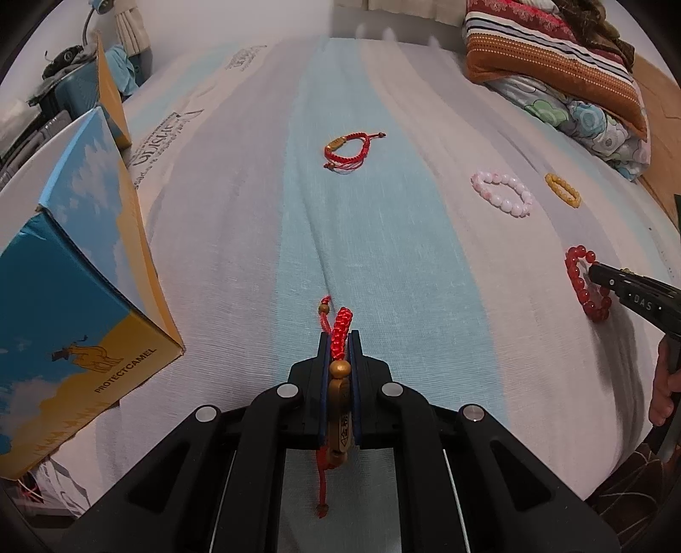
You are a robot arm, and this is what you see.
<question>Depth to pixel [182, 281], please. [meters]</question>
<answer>Approx. 0.162 m</answer>
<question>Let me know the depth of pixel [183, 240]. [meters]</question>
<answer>Approx. 0.183 m</answer>
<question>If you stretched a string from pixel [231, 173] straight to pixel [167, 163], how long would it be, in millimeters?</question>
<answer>Approx. 117 mm</answer>
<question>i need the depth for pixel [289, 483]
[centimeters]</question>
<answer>Approx. 10.4 cm</answer>
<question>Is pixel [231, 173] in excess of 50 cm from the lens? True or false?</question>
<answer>False</answer>
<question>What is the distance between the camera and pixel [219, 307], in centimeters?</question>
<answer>Approx. 15.3 cm</answer>
